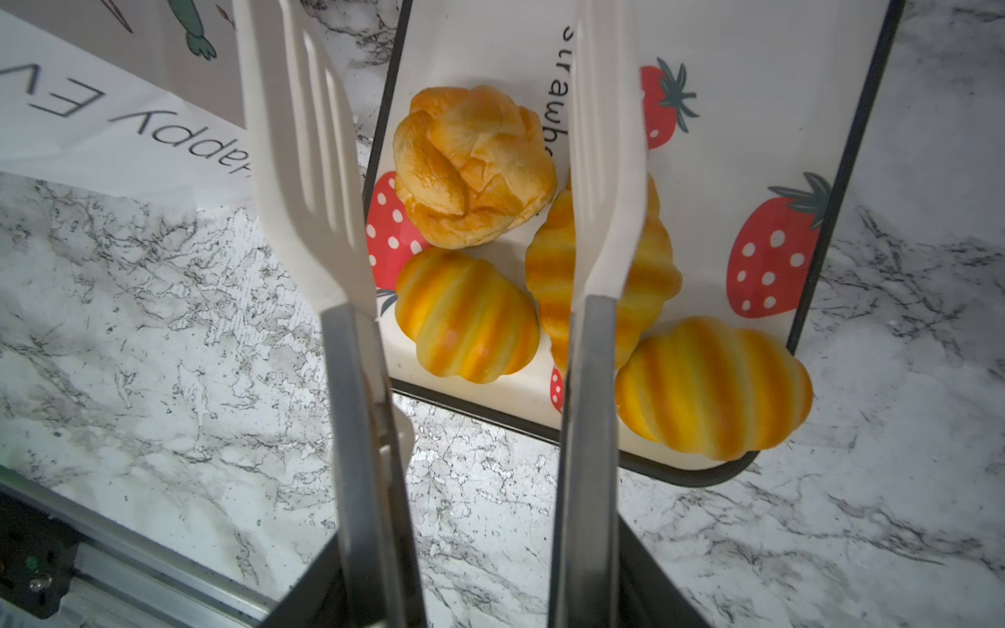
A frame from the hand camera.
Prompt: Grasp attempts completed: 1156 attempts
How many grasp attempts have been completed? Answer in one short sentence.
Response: 1156 grasp attempts have been completed.

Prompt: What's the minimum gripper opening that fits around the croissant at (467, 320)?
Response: about 0.08 m

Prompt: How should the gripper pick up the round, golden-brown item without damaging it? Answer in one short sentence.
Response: Close the fingers gently around its sides and lift without squeezing hard.

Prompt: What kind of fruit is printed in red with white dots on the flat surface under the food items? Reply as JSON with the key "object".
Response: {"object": "strawberry"}

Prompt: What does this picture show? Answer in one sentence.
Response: Two pale gripper fingers reach over a dark-rimmed tray holding a round bun and three striped, croissant-like pieces on a marble-patterned surface.

